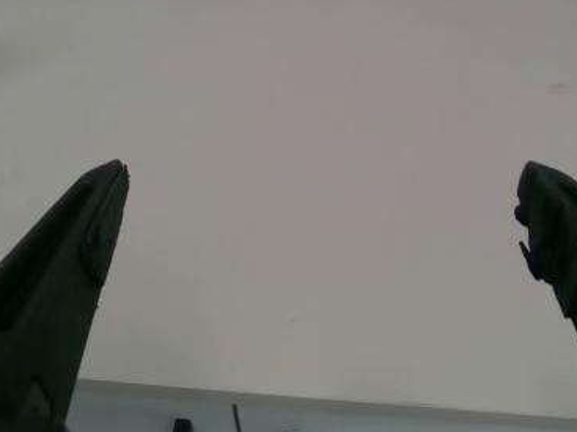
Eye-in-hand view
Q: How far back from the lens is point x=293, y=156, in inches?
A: 16.7
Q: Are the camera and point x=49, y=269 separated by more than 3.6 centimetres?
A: yes
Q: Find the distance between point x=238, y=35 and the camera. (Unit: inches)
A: 21.3
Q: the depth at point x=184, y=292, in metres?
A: 0.341
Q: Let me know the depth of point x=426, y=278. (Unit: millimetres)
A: 348
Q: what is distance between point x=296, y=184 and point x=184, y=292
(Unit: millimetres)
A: 122
